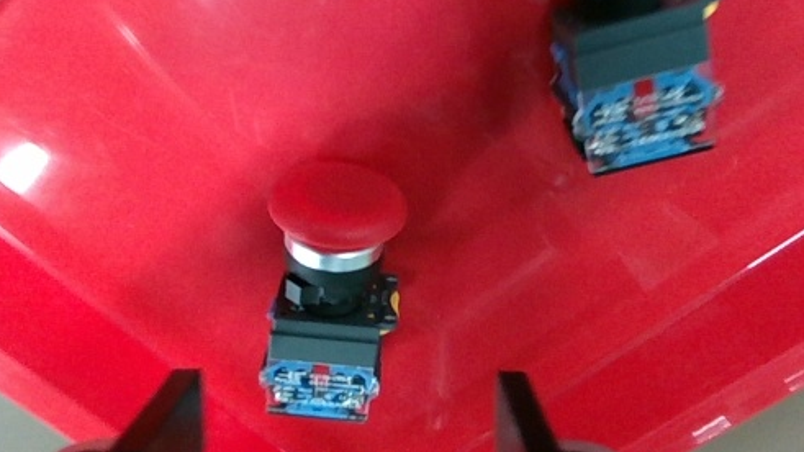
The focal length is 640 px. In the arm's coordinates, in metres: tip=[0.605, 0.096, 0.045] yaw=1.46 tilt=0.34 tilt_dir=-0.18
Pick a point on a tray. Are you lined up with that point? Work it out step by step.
Tray: at (189, 84)
Spot straight below the gripper: (353, 365)
Gap right in the image ≈ -0.048 m
Gap up in the image ≈ 0.069 m
Image right, in the arm's axes = (cos(yaw), sin(yaw)) = (cos(1.46), sin(1.46)) = (0.111, 0.994)
Image up, in the arm's axes = (-sin(yaw), cos(yaw)) = (-0.994, 0.111)
Move = gap right × image right + gap up × image up = -0.048 × (0.111, 0.994) + 0.069 × (-0.994, 0.111) = (-0.074, -0.040) m
New position = tip + move = (0.605, 0.096) + (-0.074, -0.040) = (0.531, 0.056) m
Distance to move = √((-0.074)² + (-0.040)²) = 0.084 m
Lined up (within 0.02 m)? 0.084 ≥ 0.02, so no
